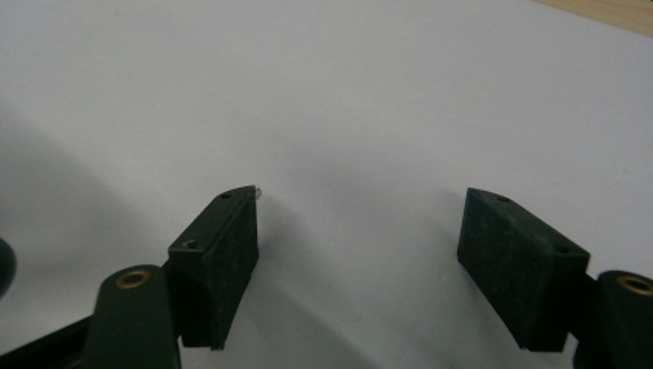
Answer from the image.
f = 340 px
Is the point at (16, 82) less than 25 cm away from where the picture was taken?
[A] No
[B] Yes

[B]

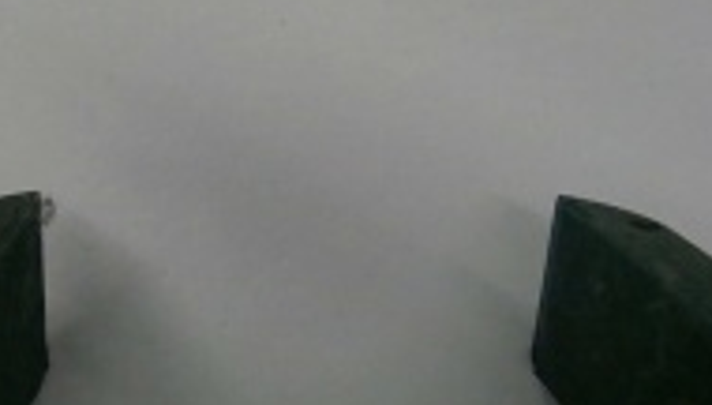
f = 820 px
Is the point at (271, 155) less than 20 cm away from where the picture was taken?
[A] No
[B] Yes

[B]

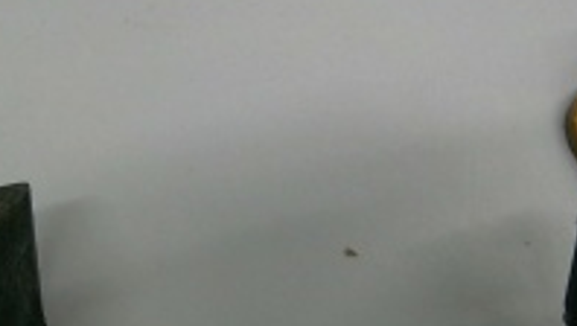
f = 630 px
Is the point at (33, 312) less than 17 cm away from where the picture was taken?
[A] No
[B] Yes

[B]

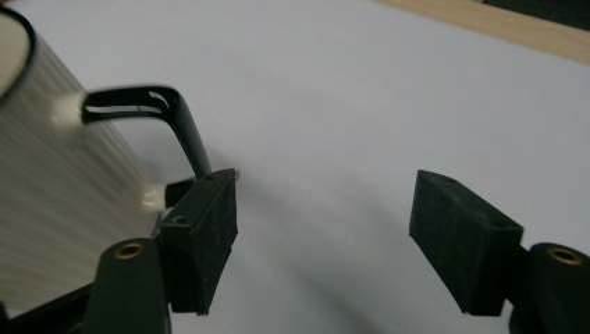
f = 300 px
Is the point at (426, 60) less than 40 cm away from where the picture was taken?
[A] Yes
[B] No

[A]

